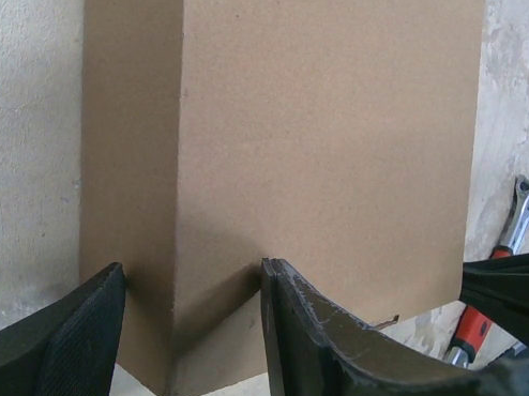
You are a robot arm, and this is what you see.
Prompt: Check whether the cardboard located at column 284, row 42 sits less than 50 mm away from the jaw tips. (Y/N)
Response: N

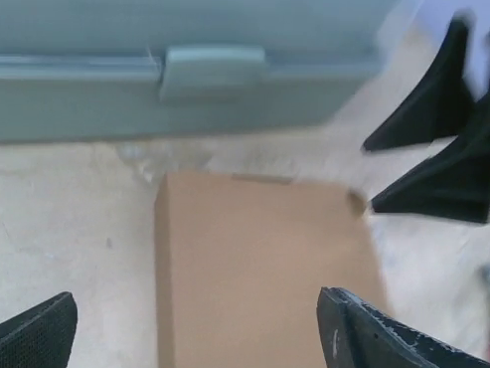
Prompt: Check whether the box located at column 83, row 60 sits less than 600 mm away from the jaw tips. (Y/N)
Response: Y

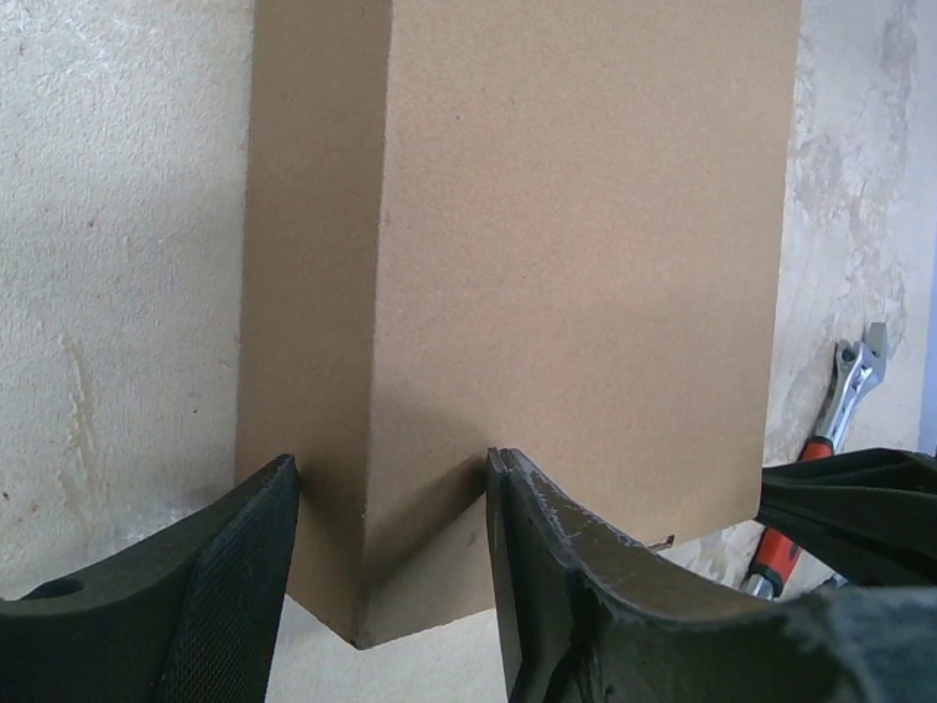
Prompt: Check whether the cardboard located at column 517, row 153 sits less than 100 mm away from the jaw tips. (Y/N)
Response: Y

